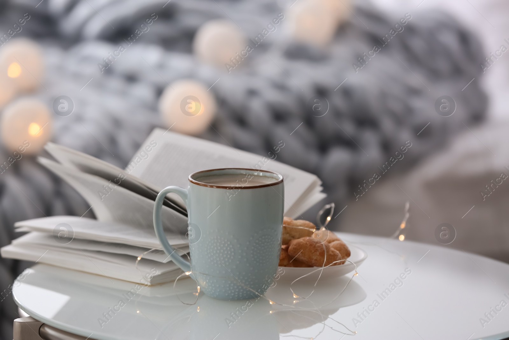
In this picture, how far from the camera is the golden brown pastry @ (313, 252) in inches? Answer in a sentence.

Along the camera's viewing axis, the golden brown pastry @ (313, 252) is 25.8 in out.

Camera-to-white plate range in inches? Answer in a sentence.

The camera sees the white plate at a depth of 25.6 in.

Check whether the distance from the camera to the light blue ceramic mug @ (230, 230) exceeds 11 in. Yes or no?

Yes

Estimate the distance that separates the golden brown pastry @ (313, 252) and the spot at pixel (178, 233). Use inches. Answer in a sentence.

The direct distance between the golden brown pastry @ (313, 252) and the spot at pixel (178, 233) works out to 5.7 in.

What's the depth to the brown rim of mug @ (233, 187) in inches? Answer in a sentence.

The distance from the camera to the brown rim of mug @ (233, 187) is 23.2 in.

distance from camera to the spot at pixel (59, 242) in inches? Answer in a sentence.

Looking through the camera, the spot at pixel (59, 242) is about 27.4 in away.

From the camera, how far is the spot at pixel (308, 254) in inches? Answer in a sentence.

The spot at pixel (308, 254) lies at roughly 25.9 in from the camera.

